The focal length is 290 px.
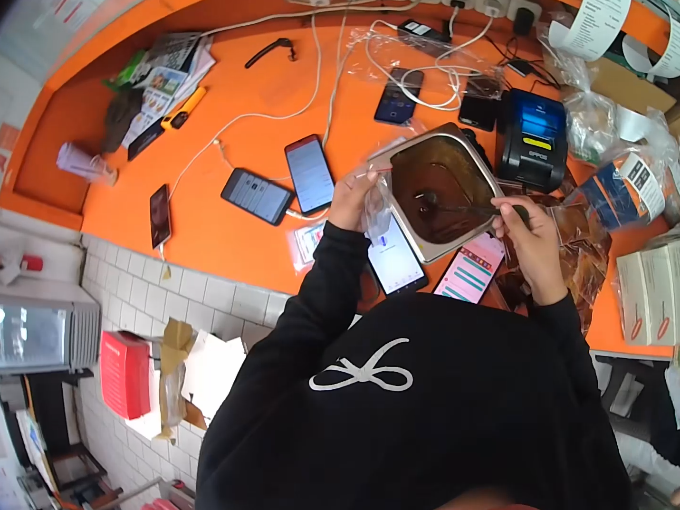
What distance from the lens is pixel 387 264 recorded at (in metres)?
0.476

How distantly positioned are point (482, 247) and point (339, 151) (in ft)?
1.043

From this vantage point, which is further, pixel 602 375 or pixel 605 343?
pixel 602 375

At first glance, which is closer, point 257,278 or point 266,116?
point 257,278

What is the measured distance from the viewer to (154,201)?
0.618m

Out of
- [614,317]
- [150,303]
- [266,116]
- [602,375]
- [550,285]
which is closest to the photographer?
[550,285]

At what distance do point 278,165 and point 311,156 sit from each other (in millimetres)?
68

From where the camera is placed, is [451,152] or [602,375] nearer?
[451,152]

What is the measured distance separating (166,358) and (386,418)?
92.4 centimetres

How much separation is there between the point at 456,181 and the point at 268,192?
1.141 feet

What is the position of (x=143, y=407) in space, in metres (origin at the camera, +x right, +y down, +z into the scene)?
(-0.676, 0.486, 0.713)

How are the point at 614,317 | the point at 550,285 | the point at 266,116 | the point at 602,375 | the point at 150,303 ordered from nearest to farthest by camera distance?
the point at 550,285, the point at 614,317, the point at 266,116, the point at 602,375, the point at 150,303

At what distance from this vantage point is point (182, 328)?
949mm

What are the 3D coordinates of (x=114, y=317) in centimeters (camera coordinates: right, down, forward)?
(-159.6, 40.5, 155.0)

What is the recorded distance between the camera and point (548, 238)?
27.3cm

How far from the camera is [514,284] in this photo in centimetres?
42.0

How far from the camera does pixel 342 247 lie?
389 millimetres

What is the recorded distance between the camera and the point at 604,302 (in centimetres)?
36.7

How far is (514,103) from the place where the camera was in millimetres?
407

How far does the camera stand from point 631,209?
30.0cm

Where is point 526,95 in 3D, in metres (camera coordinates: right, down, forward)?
(0.324, -0.296, 0.389)

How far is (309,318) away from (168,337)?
79.4 centimetres

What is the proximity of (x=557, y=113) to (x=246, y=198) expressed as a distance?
0.613 m
